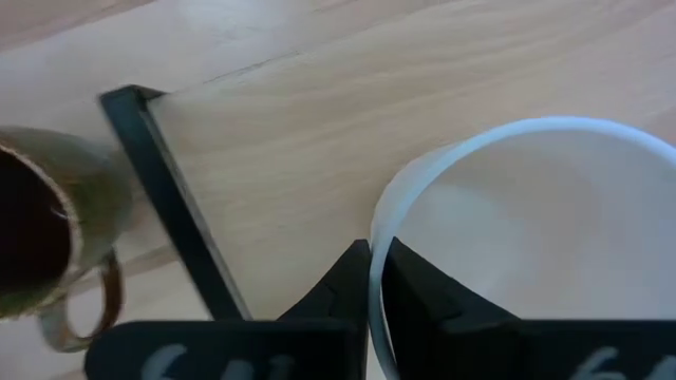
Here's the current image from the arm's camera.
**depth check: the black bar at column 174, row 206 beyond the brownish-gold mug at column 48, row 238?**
no

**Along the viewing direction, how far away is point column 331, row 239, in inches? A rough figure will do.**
The camera is 7 inches from point column 331, row 239.

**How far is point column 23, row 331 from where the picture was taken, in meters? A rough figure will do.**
Around 0.30 meters.

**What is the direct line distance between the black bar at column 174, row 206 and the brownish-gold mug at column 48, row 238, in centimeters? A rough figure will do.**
Best guess: 20 centimeters.

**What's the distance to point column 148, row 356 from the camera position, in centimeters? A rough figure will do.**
4 centimeters.

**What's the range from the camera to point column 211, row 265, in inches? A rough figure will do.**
6 inches, roughly.

